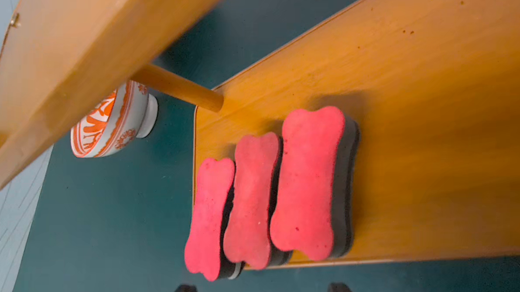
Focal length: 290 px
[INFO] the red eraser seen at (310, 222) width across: 4 centimetres
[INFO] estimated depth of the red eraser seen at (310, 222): 14 centimetres
